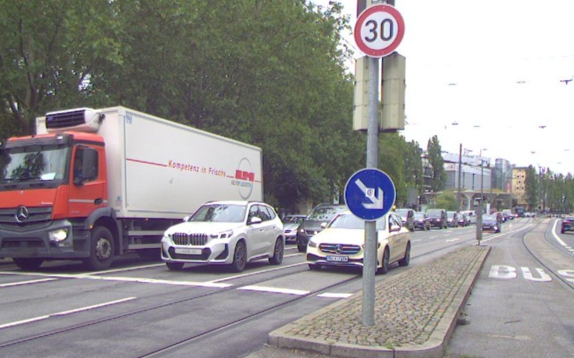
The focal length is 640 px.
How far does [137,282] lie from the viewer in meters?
10.6

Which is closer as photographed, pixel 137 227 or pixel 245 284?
pixel 245 284

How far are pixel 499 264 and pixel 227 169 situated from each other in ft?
28.3

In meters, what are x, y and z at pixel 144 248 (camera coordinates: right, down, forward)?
(-4.46, 2.09, 19.74)

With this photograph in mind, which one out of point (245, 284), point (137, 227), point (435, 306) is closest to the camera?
point (435, 306)

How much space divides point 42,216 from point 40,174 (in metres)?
0.91

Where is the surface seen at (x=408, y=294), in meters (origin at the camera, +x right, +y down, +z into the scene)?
(1.76, 1.66, 9.76)

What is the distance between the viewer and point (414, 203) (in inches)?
300

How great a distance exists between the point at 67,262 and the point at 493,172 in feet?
33.0

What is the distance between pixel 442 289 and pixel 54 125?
1004cm

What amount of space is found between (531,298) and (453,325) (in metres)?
3.47

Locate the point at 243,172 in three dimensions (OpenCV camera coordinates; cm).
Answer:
(-155, -20, 2230)

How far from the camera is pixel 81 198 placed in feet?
45.8

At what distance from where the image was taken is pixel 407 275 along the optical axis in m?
12.3

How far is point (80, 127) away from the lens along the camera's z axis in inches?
556

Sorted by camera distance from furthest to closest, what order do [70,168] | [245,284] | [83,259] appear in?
[83,259], [70,168], [245,284]

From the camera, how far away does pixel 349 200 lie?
303 inches

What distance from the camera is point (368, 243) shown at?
1516cm

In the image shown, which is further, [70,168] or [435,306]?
[70,168]

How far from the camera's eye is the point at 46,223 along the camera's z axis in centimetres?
1347

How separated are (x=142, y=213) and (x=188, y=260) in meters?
3.56

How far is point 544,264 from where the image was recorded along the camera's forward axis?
18.7 metres
